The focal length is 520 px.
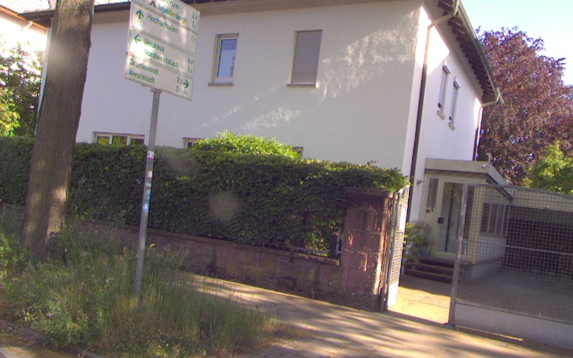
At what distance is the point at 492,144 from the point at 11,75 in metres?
40.6

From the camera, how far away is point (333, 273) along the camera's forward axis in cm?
816

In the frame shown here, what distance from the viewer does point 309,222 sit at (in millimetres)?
9031

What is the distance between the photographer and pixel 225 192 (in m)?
9.16

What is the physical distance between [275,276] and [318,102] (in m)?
6.66

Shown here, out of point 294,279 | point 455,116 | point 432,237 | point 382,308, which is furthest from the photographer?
point 455,116

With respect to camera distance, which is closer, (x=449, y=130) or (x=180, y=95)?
(x=180, y=95)

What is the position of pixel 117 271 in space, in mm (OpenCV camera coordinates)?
(-2075, 1092, 6387)

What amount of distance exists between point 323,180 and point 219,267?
2409mm

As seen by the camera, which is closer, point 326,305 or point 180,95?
point 180,95

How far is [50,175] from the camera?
6.48 meters

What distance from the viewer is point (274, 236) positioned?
8703mm

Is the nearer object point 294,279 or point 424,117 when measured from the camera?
point 294,279

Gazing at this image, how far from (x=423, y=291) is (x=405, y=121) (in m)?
4.20

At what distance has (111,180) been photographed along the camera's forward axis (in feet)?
34.2

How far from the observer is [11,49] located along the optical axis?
853 inches

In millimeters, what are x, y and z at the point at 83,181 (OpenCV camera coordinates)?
(-4186, 48, 10838)

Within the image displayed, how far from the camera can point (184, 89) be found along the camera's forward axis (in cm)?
604

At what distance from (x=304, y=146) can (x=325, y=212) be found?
6.20 m

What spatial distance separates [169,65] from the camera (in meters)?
5.83

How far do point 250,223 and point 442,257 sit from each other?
7429 millimetres

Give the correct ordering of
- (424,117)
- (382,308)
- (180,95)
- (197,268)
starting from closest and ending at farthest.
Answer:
(180,95) < (382,308) < (197,268) < (424,117)

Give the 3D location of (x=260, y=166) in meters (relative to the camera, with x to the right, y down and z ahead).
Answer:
(-0.43, -0.20, 8.89)
